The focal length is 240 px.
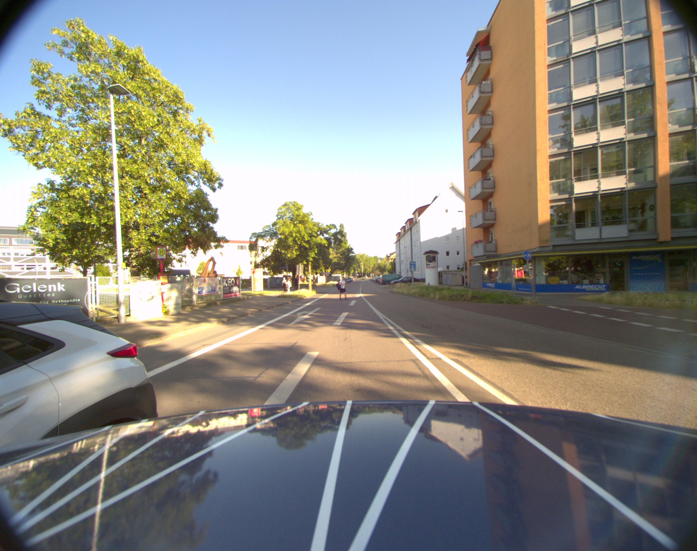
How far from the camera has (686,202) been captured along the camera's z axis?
13.7 metres

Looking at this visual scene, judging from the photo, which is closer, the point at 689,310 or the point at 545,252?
the point at 689,310

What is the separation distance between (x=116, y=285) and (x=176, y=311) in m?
2.95

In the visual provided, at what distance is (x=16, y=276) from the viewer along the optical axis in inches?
2464

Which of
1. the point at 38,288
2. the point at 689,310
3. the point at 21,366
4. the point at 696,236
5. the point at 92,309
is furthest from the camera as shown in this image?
the point at 696,236

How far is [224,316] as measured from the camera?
37.3ft

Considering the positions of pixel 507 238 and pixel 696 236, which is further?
pixel 507 238

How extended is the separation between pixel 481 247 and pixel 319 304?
1552cm

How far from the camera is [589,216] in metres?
15.4

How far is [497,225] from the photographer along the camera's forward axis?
21.0 metres

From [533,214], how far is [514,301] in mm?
7596

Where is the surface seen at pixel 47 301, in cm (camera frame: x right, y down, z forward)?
(-913, 70, 738)

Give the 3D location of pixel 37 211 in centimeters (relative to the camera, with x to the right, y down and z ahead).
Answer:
(-1394, -298, 1093)

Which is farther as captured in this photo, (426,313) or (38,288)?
(426,313)

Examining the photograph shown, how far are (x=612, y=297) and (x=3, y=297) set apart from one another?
78.0ft

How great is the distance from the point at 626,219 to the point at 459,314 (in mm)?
12136

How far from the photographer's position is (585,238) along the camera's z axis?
14.4 meters

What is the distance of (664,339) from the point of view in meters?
6.31

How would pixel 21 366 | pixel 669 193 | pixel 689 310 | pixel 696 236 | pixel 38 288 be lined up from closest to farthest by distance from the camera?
pixel 21 366 → pixel 38 288 → pixel 689 310 → pixel 696 236 → pixel 669 193

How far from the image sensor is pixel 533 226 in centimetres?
1645

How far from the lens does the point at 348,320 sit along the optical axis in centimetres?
969

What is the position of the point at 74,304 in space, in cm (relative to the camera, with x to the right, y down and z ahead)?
(-897, 85, 796)

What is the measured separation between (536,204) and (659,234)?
5.84m
